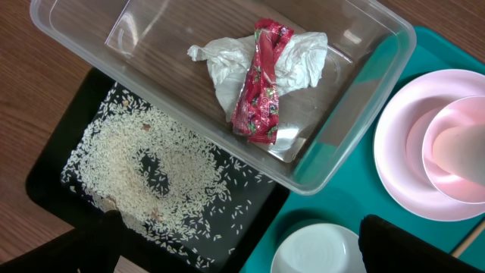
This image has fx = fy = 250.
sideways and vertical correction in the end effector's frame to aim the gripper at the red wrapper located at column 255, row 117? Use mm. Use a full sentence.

To line the gripper up with the red wrapper located at column 255, row 117 in its own frame, it should move 13 millimetres to the right and 27 millimetres down.

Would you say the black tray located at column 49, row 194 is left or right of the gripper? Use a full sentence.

To bring the tool in line with the black tray located at column 49, row 194, nudge it left.

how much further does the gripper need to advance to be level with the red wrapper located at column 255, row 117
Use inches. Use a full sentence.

The axial distance from the jaws to the red wrapper located at column 255, row 117 is 7.1 inches.

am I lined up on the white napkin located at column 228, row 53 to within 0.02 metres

no

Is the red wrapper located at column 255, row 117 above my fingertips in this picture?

Yes.

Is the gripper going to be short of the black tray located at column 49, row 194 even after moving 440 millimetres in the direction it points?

no

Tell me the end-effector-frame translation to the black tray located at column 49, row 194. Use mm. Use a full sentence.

The TCP reaches the black tray located at column 49, row 194 after a tool-frame translation of 249 millimetres to the left, 132 millimetres down and 177 millimetres forward.

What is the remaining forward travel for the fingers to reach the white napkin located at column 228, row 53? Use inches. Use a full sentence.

To be level with the white napkin located at column 228, row 53, the gripper must still advance 7.9 inches.

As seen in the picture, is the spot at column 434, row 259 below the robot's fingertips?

Yes.

